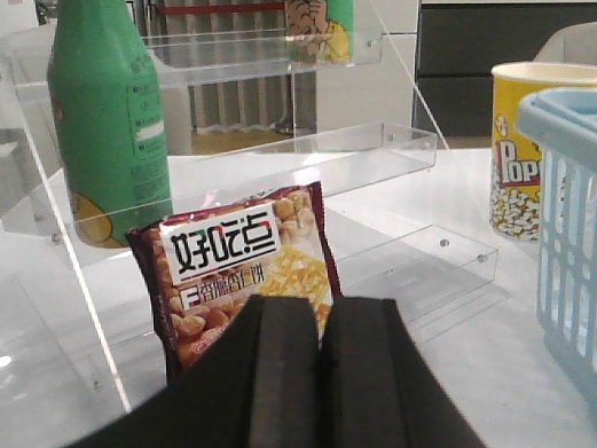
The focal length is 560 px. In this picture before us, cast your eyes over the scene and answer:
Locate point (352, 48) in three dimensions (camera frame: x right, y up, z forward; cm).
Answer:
(5.3, 17.1, 54.3)

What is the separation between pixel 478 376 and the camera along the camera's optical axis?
1.323ft

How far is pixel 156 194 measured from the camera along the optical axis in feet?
1.250

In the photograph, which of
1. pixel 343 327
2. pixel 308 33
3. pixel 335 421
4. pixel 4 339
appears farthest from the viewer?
pixel 308 33

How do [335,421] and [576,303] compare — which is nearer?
[335,421]

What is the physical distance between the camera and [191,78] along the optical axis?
484 millimetres

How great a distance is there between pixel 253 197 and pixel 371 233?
0.882ft

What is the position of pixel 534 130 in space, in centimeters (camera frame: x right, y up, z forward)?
(14.9, 5.9, 34.9)

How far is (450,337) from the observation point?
44.8 centimetres

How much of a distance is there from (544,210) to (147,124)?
0.930ft

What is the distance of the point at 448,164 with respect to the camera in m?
0.863

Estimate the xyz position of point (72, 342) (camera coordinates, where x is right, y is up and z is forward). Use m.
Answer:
(-0.179, -0.093, 0.460)

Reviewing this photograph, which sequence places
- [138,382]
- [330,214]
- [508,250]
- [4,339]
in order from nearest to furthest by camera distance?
[138,382]
[4,339]
[508,250]
[330,214]

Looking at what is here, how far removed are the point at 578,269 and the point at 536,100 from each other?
0.381 feet

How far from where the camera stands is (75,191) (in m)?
0.373

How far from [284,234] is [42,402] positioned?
198 mm

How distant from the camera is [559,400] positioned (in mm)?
377

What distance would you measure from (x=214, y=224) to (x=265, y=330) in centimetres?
26.7

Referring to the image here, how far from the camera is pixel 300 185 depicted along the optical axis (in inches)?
16.33

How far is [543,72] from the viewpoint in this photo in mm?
601

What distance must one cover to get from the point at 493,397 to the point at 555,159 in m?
0.166

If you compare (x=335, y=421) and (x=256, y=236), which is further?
(x=256, y=236)

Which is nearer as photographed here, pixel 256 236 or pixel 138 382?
pixel 256 236
